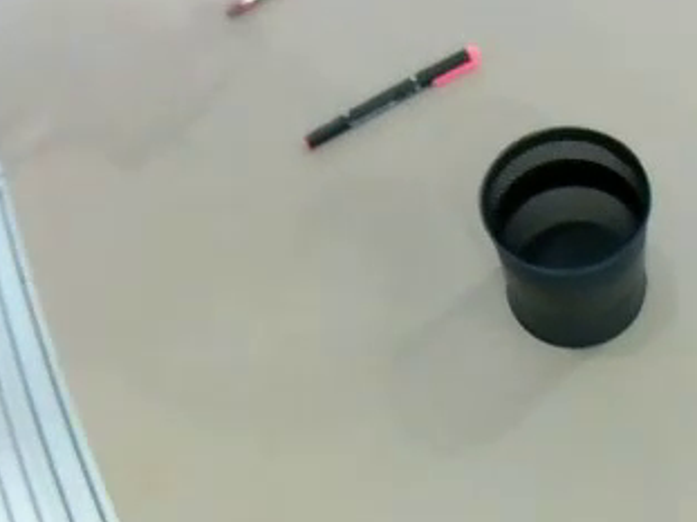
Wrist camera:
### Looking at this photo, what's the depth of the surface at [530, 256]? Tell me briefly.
Estimated at 46.3 centimetres.

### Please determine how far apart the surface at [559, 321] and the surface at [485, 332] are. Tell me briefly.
Estimated: 5.8 centimetres.

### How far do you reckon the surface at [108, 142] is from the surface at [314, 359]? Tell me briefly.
About 27.4 centimetres, straight-line.

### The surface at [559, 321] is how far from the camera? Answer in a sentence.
The surface at [559, 321] sits about 41.7 centimetres away.

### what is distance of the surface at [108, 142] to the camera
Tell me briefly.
Depth: 63.4 centimetres.

